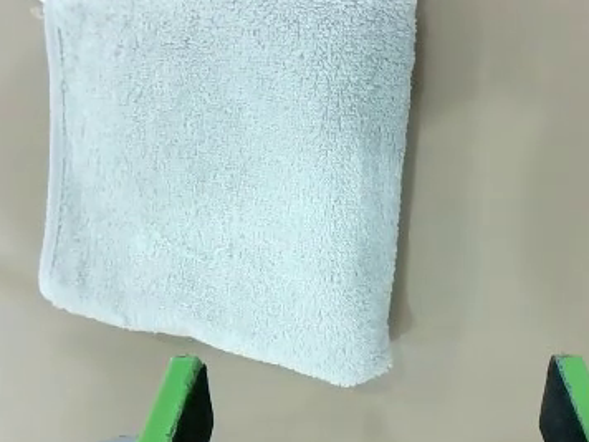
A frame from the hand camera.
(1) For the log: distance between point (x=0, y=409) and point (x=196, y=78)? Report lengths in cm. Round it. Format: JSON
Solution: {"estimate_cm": 32}
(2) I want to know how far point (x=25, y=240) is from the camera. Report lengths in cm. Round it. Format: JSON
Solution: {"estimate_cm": 34}
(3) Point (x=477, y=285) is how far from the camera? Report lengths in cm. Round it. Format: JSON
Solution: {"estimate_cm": 24}
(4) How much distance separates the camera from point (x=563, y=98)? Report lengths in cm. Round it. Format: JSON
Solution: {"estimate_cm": 21}
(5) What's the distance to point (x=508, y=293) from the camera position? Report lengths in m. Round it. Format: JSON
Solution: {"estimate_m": 0.24}
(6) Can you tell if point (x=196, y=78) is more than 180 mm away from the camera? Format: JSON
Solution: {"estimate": true}
